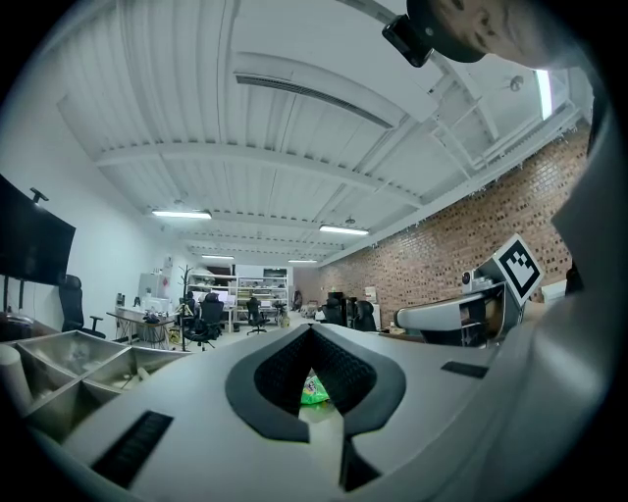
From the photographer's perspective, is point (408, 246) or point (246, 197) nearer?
point (246, 197)

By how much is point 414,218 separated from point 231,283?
18.085 feet

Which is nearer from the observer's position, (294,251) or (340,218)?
(340,218)

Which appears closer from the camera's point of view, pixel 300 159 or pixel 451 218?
pixel 300 159

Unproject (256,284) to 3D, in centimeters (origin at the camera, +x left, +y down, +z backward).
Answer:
(181.8, 117.0, -447.8)

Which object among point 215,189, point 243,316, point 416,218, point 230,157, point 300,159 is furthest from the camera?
point 243,316

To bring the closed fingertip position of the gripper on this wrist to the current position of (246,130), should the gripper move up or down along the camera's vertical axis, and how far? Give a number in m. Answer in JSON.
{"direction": "up", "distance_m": 1.405}

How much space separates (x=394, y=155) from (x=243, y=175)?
7.514 ft

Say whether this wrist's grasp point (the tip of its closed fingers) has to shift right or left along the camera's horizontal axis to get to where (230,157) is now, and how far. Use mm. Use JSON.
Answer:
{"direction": "left", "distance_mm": 1008}

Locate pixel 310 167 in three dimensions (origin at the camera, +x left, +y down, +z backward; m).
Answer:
(0.044, -1.081, -1.838)

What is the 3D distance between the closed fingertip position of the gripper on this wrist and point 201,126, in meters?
2.197

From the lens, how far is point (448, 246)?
2.450 metres

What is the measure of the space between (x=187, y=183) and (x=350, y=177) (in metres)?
2.666

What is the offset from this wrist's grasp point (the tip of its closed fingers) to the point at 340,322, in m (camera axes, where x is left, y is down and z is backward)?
(-0.579, 1.555, -2.891)

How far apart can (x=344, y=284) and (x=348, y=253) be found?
1126 millimetres

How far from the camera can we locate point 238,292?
4272mm

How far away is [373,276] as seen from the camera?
13.663 feet

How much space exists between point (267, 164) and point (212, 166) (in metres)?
0.888

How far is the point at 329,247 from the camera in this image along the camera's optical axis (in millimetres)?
5093

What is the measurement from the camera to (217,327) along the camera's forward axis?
203.7 cm

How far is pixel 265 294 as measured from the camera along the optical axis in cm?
443.9

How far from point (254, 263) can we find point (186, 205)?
2693 mm

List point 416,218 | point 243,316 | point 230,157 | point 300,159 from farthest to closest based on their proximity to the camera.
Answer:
point 243,316 → point 416,218 → point 300,159 → point 230,157

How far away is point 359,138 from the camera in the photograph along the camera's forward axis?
5.144 feet

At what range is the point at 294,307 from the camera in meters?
4.638

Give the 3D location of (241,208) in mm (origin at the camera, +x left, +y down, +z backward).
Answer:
(1499, -831, -2871)

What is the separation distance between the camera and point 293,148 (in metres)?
1.693
